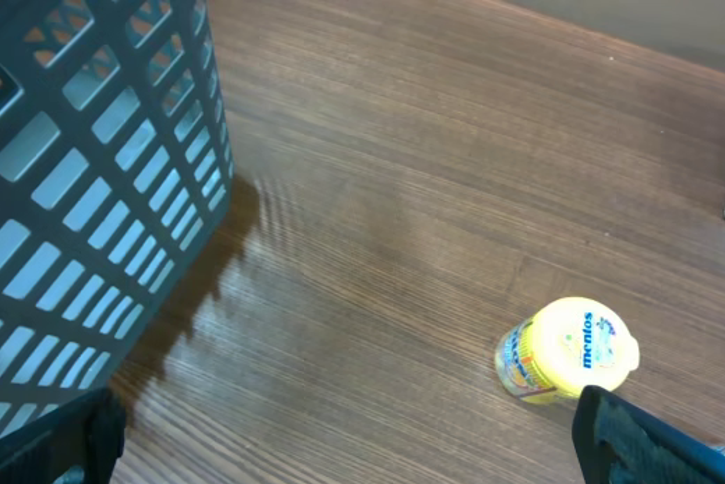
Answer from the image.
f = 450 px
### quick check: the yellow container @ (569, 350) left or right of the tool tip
Right

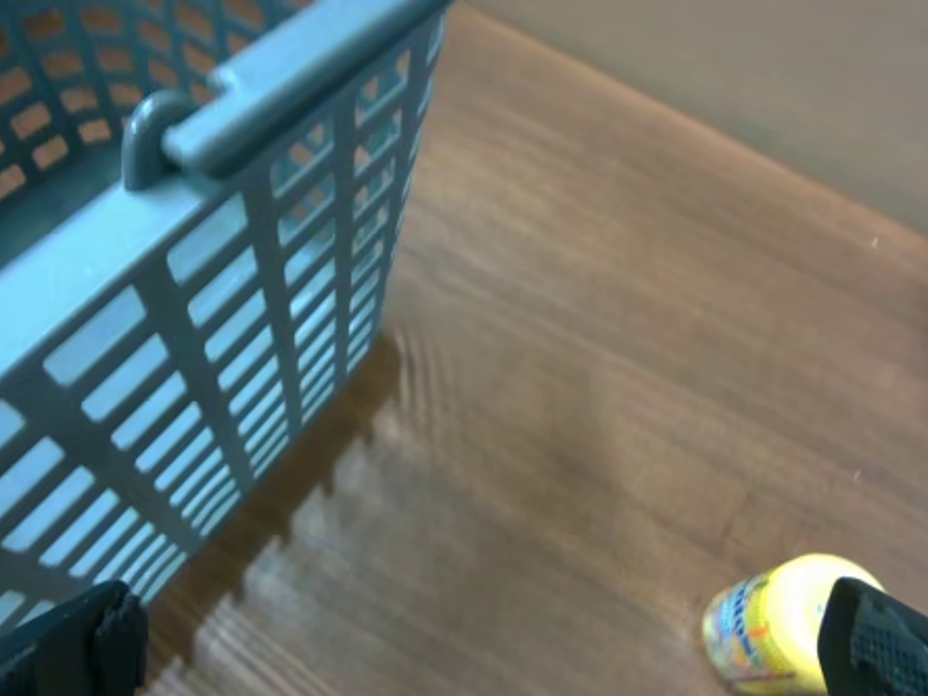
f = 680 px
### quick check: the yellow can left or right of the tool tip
Right

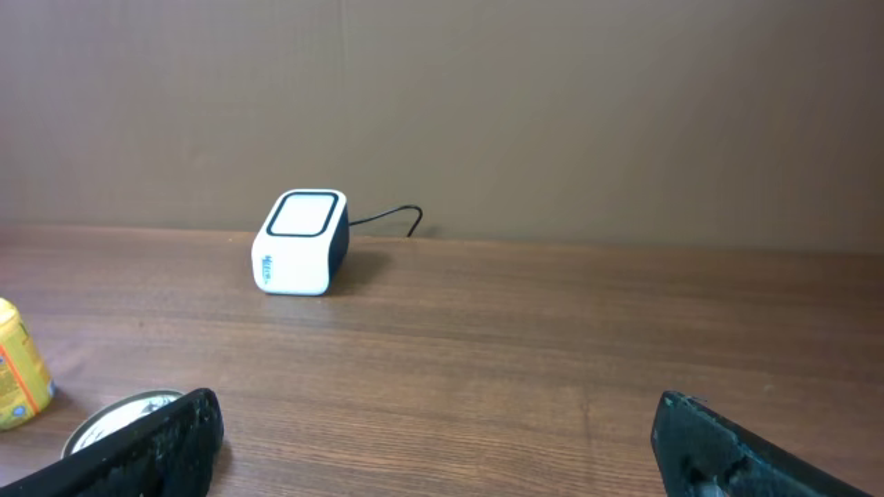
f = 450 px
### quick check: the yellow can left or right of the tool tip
Left

